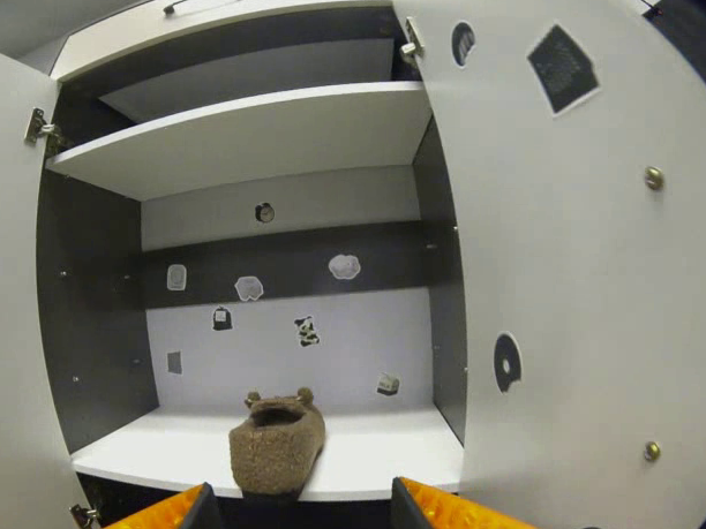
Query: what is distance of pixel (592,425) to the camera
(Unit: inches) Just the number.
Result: 4.6
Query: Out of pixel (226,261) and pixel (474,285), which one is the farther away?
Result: pixel (226,261)
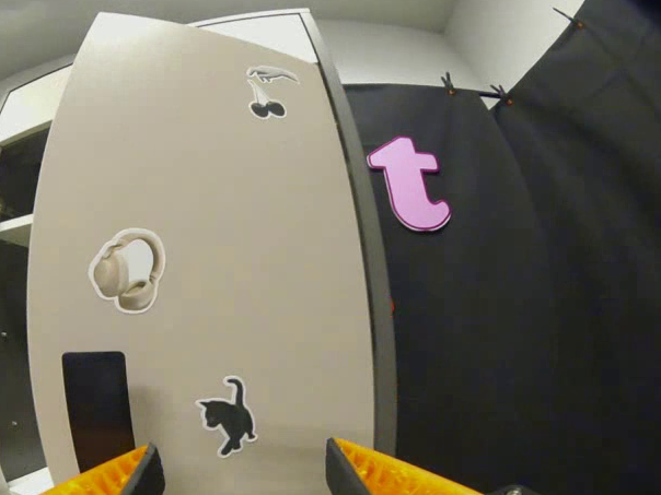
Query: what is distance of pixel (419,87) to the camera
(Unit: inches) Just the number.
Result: 41.6
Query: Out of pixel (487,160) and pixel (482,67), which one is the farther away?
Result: pixel (482,67)
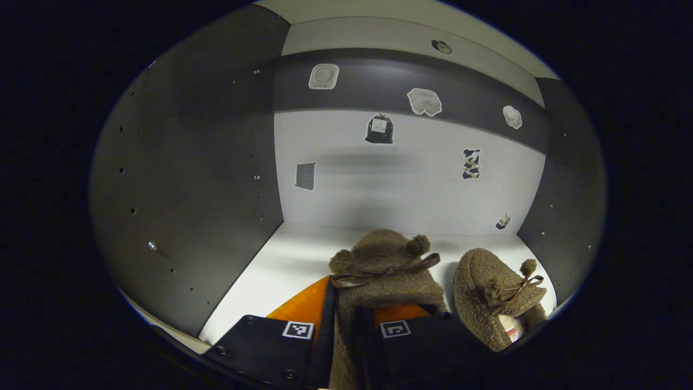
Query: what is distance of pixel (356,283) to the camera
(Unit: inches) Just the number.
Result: 4.0
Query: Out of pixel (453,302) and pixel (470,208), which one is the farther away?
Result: pixel (470,208)
